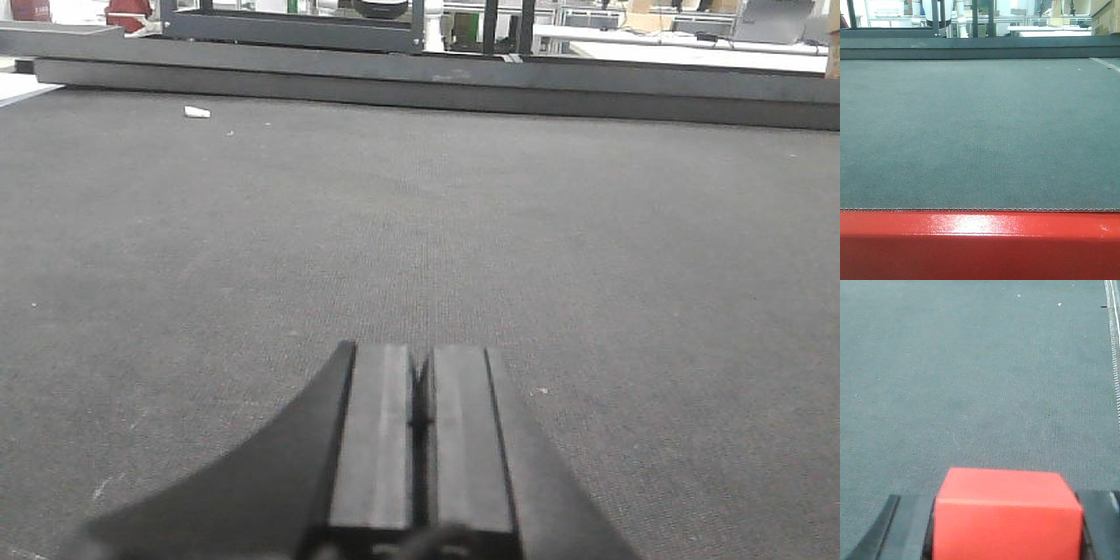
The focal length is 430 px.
### Determine whether pixel (853, 304) or the magnetic block located at (1006, 557) is closer to the camera.
magnetic block located at (1006, 557)

### Assess if pixel (1051, 299) is at a larger distance from the camera than the grey mat located at (939, 359).
Yep.

### Which is closer: pixel (1049, 434), pixel (1104, 380)?
pixel (1049, 434)

### farther from camera: pixel (1077, 285) than pixel (965, 459)?
Yep.

### How far does the camera sit from pixel (1033, 523)? Report lengths in meters. Leave out the unit.
0.093

